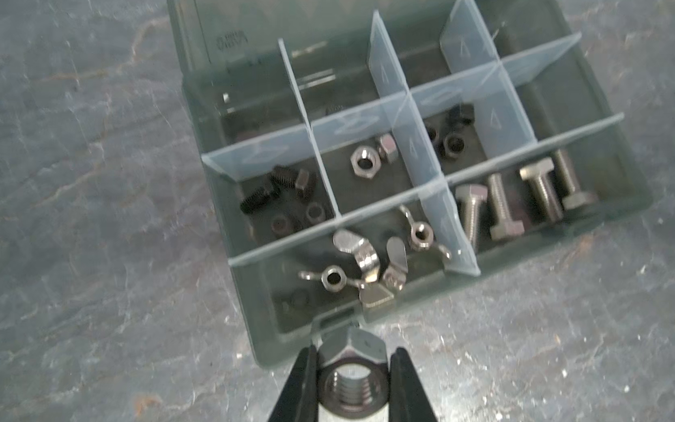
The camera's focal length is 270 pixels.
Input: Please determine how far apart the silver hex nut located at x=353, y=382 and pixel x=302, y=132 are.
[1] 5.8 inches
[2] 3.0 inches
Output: 1
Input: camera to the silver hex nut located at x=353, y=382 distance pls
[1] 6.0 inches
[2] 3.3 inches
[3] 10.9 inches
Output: 2
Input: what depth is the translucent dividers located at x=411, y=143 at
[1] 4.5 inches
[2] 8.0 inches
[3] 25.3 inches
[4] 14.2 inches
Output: 2
